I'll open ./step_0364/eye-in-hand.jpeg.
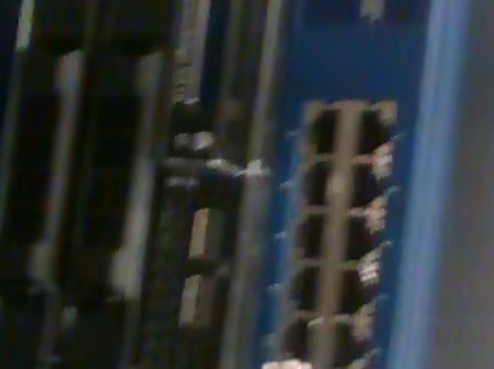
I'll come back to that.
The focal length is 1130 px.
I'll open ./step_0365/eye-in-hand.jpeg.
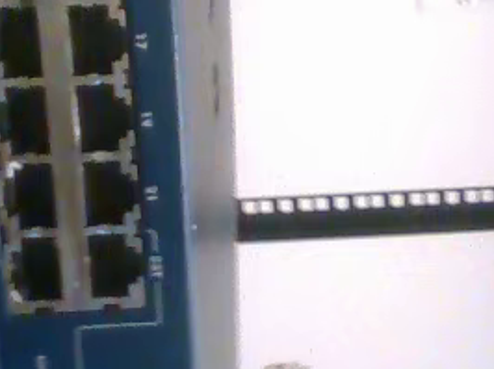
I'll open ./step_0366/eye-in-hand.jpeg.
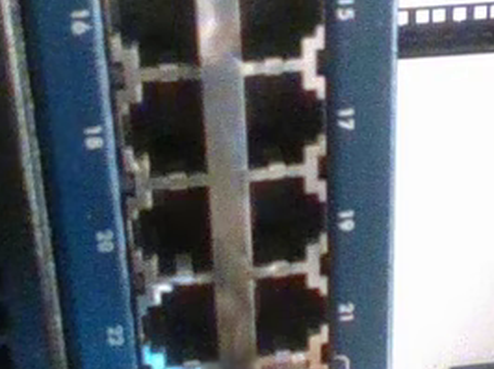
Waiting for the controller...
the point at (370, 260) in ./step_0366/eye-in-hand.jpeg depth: 15 cm
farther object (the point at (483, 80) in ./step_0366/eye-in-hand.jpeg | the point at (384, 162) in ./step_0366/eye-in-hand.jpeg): The point at (483, 80) in ./step_0366/eye-in-hand.jpeg
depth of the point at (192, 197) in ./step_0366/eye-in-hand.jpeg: 15 cm
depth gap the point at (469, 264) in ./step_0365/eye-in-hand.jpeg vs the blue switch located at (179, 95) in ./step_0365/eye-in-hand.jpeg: 240 cm
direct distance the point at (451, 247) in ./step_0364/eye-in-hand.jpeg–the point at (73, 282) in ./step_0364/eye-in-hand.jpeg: 11 cm
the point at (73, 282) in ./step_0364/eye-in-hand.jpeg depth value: 32 cm
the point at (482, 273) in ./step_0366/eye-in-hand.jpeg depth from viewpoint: 297 cm
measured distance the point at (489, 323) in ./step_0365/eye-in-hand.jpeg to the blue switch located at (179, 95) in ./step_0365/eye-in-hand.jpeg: 254 cm
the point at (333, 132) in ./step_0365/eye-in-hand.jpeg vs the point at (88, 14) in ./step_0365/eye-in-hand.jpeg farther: The point at (333, 132) in ./step_0365/eye-in-hand.jpeg
